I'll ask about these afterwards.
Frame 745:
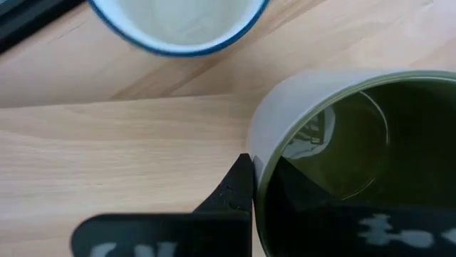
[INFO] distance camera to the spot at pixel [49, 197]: 0.178 metres
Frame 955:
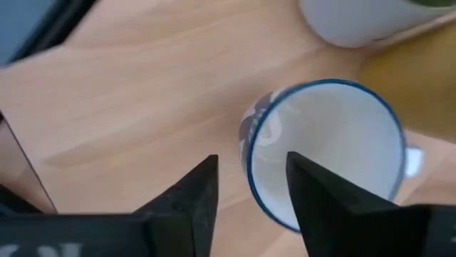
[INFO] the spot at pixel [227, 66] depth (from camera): 0.214 metres
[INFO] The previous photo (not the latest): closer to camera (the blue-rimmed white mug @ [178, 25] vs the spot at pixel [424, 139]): the spot at pixel [424, 139]
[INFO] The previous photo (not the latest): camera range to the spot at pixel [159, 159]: 0.178 metres
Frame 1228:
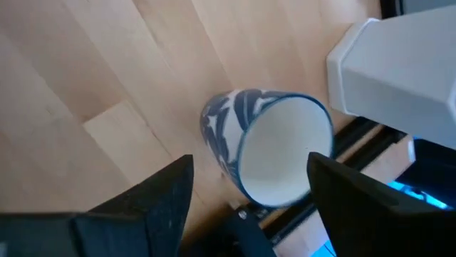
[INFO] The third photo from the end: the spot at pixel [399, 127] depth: 0.129 metres
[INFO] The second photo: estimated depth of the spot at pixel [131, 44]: 0.207 metres
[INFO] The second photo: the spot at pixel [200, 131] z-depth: 0.221 metres
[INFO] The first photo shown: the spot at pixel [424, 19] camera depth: 0.217 metres
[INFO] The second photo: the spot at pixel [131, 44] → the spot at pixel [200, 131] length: 0.100 metres
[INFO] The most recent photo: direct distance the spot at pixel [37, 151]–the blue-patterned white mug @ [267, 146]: 0.188 metres
